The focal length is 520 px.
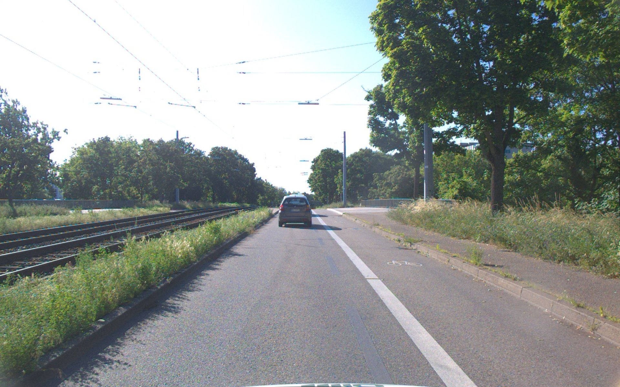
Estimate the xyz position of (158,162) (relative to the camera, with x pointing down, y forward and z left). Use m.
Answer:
(-3.42, 66.34, 19.96)

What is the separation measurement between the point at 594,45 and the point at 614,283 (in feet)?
12.4

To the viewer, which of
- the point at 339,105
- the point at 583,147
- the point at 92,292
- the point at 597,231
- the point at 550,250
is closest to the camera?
the point at 92,292

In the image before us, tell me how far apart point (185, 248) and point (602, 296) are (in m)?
7.30

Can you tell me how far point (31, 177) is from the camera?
1338 inches

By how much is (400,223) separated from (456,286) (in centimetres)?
1771

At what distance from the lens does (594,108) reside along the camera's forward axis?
19.0 m

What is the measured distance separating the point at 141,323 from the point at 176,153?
68307 mm

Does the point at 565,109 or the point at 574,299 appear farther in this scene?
the point at 565,109

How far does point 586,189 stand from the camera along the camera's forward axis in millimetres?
24147

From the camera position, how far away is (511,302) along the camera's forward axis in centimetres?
775

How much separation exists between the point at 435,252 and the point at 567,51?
19.1ft

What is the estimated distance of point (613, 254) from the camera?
9.22 m

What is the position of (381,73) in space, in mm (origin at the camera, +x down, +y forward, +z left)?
(-3852, 18019, -2308)

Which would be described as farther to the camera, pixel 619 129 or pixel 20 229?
pixel 20 229

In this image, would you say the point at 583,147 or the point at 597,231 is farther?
the point at 583,147

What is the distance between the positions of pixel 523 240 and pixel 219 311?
799 centimetres

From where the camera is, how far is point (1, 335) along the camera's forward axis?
3.87 metres

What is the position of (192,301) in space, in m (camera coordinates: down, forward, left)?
(1.53, 7.53, 1.77)

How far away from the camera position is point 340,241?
17.7 metres

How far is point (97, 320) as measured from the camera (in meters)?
5.54

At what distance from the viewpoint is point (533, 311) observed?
23.7 ft

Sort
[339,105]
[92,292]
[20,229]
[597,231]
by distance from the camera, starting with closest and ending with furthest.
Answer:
[92,292], [597,231], [20,229], [339,105]
